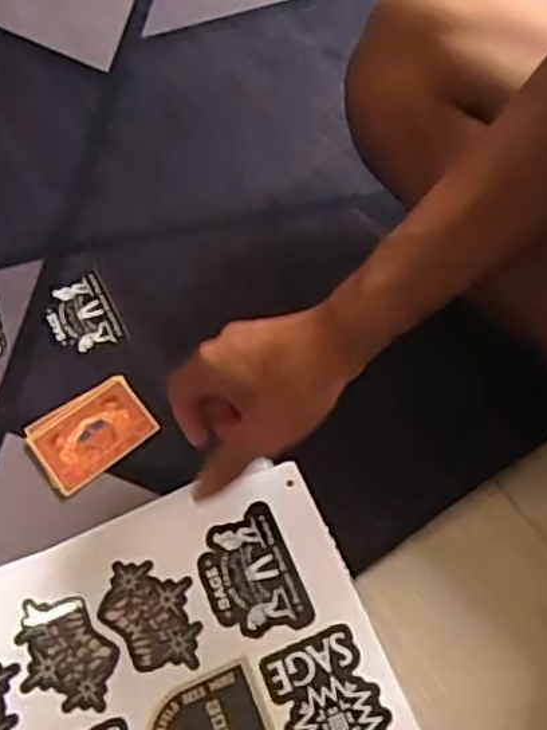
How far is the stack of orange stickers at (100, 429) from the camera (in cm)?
55.5
